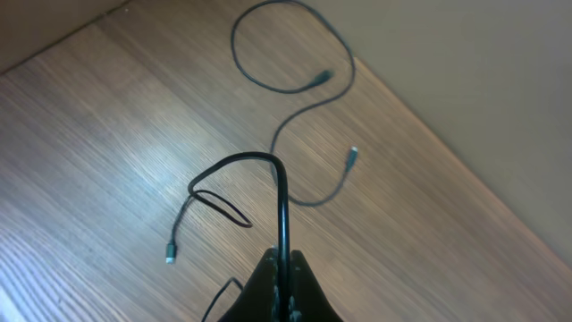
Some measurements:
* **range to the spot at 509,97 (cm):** 38
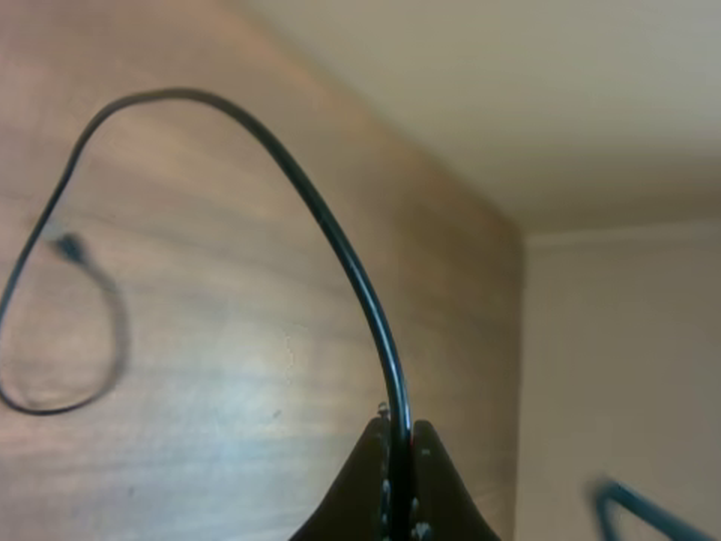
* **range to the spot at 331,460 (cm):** 52
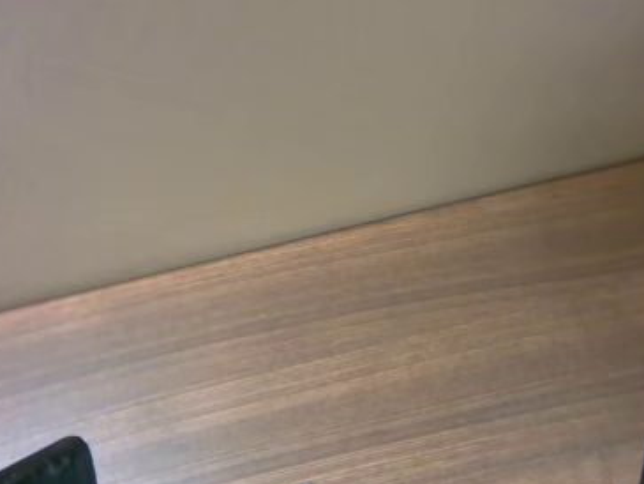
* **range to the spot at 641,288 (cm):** 54
